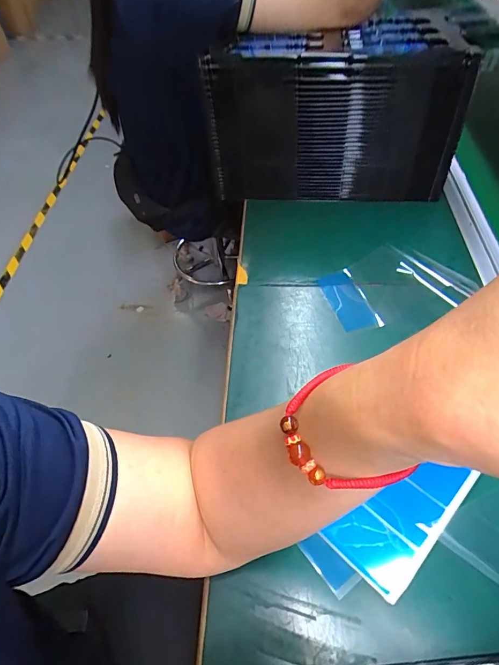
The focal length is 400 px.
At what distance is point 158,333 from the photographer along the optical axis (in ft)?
4.931

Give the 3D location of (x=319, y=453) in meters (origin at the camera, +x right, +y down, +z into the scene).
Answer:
(0.030, 0.052, 0.173)

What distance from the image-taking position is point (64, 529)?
0.718 feet

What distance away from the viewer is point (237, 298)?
491mm

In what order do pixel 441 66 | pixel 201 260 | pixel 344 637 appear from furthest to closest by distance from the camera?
pixel 201 260 → pixel 441 66 → pixel 344 637

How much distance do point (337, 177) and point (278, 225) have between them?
0.111 metres

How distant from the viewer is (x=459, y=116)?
49.8 cm

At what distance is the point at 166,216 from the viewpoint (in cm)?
101.1

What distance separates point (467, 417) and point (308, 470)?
81 millimetres

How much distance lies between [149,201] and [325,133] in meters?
0.613

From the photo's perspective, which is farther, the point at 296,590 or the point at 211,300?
the point at 211,300

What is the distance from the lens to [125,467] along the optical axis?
0.243 meters

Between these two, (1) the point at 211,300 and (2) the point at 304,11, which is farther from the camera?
(1) the point at 211,300

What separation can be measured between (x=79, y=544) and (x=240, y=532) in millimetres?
91

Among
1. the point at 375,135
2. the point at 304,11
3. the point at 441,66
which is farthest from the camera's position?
the point at 304,11

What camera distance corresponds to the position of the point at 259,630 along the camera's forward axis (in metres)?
0.295

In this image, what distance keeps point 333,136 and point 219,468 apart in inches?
18.78

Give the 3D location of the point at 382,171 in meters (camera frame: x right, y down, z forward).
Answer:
(0.187, -0.226, 0.564)

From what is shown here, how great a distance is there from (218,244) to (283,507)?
51.16 inches

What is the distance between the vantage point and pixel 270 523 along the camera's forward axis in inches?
8.81

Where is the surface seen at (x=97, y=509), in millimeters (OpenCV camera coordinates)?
(-85, 100, 226)

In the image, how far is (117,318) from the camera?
1.516 metres
